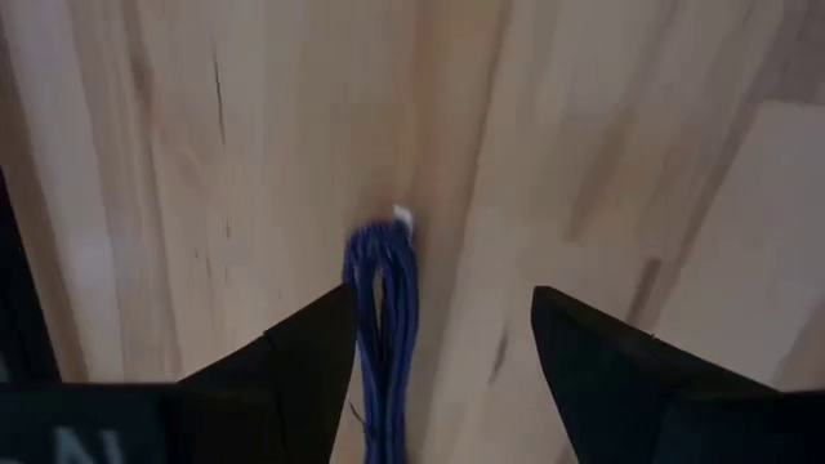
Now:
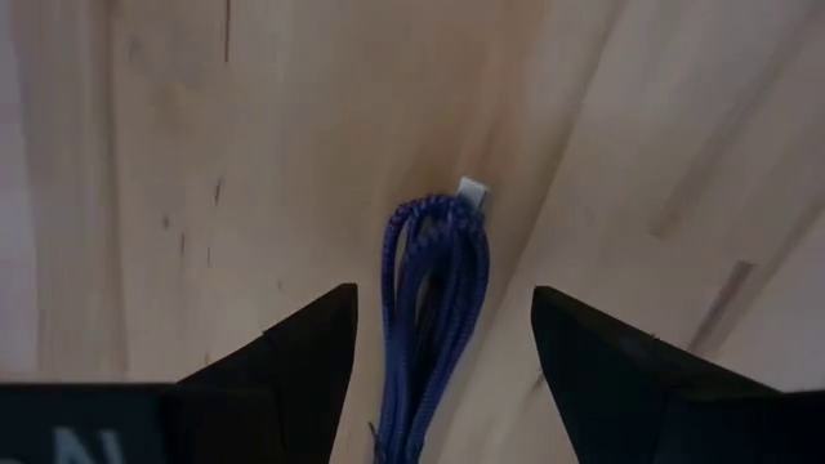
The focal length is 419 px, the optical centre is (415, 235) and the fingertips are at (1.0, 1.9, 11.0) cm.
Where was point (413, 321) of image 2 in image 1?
[374, 321]
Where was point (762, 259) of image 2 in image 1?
[668, 254]
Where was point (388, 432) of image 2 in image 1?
[370, 416]
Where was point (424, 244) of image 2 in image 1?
[371, 264]
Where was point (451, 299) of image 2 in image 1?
[394, 306]
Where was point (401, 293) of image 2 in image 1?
[361, 302]
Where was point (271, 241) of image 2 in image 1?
[269, 262]
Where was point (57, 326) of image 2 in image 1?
[133, 336]
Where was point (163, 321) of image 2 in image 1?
[202, 329]
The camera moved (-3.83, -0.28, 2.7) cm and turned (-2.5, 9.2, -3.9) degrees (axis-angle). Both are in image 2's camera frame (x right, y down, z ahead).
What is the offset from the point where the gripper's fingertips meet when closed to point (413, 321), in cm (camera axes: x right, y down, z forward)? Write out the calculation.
Same point in image 1: (374, 321)
Lens distortion: small
With the camera's turn undone = (374, 321) rotated by (2.5, -9.2, 3.9) degrees = (300, 299)
Shift in x = 300 - 413 = -113 px
Pixels from centre = 300 - 415 = -115 px
Depth = (focal length × move right - pixels from centre × move ahead) / shift = (419 × (-3.83) - (-115) × 2.7) / (-113) = (-1604.77 - (-310.5)) / (-113) = -1294.27 / (-113) = 11.5 cm
Right of the camera = (x - centre x) × depth / focal length = (413 - 415) × 11.5 / 419 = -0.1 cm
Down from the camera = (y - centre y) × depth / focal length = (321 - 235) × 11.5 / 419 = 2.4 cm
From the fingertips = (right, down, depth) - fingertips = (-0.1, 2.4, 11.5) - (1.0, 1.9, 11.0) = (-1.1, 0.5, 0.5) cm
Between the fingers? yes
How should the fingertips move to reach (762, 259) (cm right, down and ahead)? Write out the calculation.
Same point in image 1: (668, 254)
Lens distortion: small
With the camera's turn undone = (668, 254) rotated by (2.5, -9.2, 3.9) degrees = (582, 249)
Shift in x = 582 - 762 = -180 px
Pixels from centre = 582 - 415 = 167 px
Depth = (focal length × move right - pixels from centre × move ahead) / shift = (419 × (-3.83) - 167 × 2.7) / (-180) = (-1604.77 - 450.9) / (-180) = -2055.67 / (-180) = 11.4 cm
Right of the camera ≈ 9.6 cm
Down from the camera ≈ 0.7 cm
From the fingertips = (right, down, depth) - fingertips = (9.6, 0.7, 11.4) - (1.0, 1.9, 11.0) = (8.6, -1.2, 0.4) cm
Between the fingers? no
